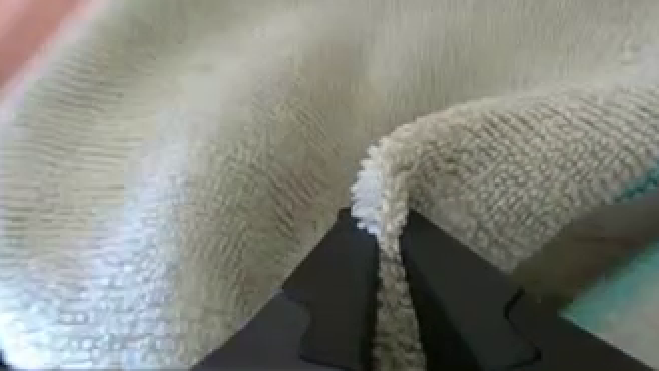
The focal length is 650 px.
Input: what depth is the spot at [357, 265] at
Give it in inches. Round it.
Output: Around 3in.
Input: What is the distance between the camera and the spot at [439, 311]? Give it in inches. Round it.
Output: Somewhere near 3in.
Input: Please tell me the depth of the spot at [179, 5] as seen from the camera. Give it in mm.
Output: It's roughly 148mm from the lens.
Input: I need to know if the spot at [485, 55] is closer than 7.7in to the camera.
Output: yes
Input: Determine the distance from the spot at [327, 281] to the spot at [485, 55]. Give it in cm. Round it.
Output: Around 9cm.
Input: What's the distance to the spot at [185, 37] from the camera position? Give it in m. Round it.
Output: It's about 0.15m away.
